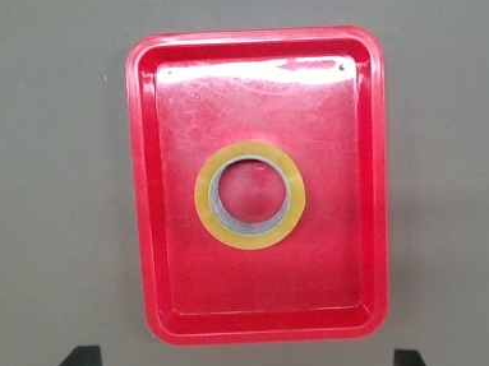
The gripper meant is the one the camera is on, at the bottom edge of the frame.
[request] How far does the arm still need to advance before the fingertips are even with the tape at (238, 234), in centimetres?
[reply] 34.1 centimetres
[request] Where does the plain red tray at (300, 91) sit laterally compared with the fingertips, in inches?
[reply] Right by 1.2 inches
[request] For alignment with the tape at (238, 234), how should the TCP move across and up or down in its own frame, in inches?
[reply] Left by 1.4 inches / down by 1.3 inches
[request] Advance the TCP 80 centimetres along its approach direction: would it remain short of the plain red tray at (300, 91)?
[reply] No
